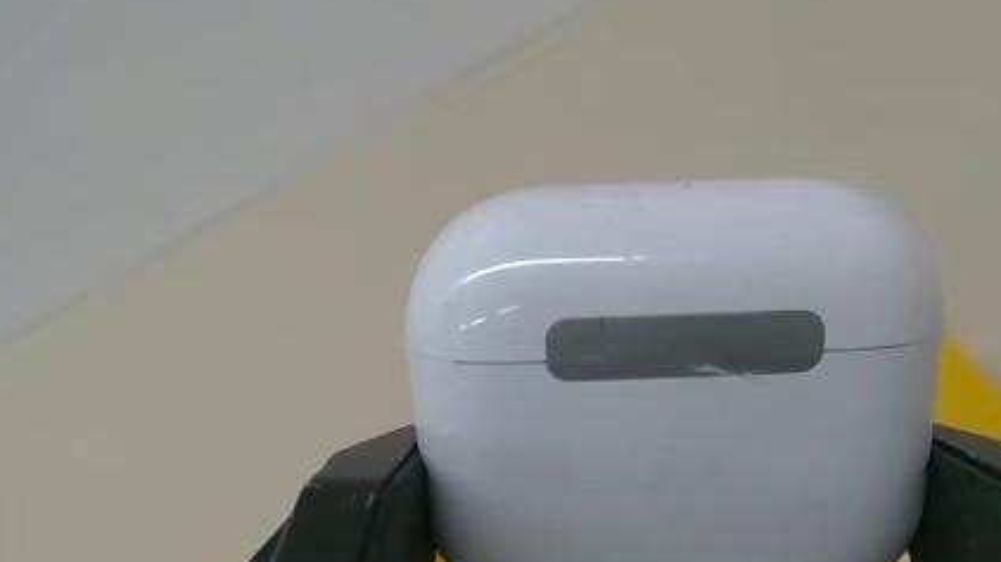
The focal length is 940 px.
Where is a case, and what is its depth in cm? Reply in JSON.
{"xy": [672, 387], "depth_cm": 8.3}
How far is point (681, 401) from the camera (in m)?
0.083
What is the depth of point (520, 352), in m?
0.082
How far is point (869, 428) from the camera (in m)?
0.083
